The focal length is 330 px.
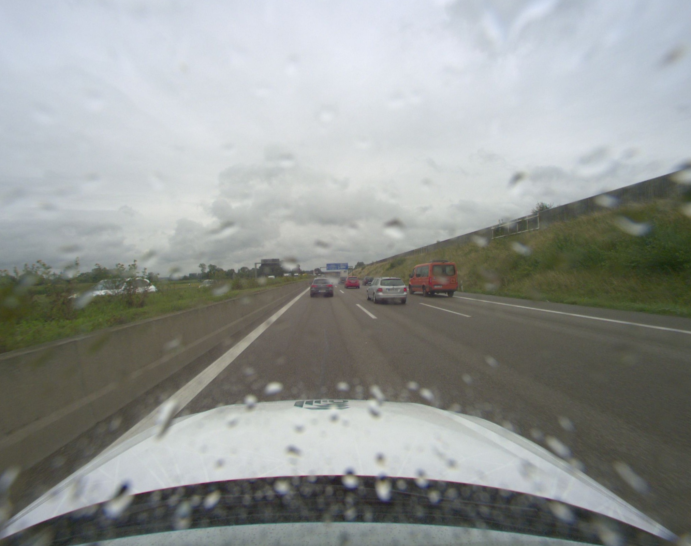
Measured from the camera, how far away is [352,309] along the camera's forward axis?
14989 millimetres

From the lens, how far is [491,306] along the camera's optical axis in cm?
1612

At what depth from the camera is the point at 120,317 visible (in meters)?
5.03

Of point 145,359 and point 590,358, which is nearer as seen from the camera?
point 145,359

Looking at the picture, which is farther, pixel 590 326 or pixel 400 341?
pixel 590 326

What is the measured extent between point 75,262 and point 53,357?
3.33 m

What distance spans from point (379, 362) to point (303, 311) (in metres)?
8.97

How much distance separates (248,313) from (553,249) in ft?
83.2

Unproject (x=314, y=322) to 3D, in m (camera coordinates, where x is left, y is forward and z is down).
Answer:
(1.09, 10.91, 1.61)

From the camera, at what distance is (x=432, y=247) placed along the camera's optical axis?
79.1m

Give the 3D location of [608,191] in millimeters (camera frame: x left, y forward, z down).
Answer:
(-22802, 31222, -6999)

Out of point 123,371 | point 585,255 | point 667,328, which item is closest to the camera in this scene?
point 123,371

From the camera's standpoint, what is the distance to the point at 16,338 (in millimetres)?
3092

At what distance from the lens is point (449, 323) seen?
10813 millimetres

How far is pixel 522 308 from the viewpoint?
15.2 metres

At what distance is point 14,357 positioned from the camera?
8.27ft

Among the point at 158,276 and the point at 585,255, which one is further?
the point at 585,255

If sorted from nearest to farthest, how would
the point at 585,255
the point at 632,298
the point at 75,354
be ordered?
the point at 75,354
the point at 632,298
the point at 585,255

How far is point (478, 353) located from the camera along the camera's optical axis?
663 cm

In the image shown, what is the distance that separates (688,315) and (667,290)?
5.22m

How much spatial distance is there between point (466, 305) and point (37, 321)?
16.3m

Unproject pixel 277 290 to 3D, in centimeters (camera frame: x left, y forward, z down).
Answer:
(391, 1831, 99)

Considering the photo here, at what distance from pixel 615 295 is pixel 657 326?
10590 millimetres
